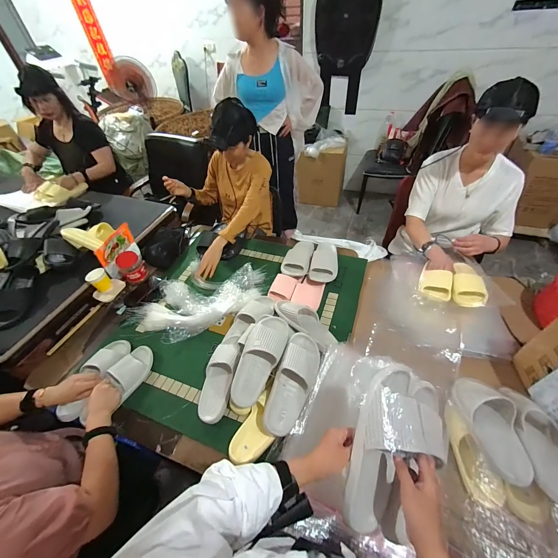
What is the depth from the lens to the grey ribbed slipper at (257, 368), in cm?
75.8
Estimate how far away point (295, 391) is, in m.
0.695
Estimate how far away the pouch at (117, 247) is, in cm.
112.6
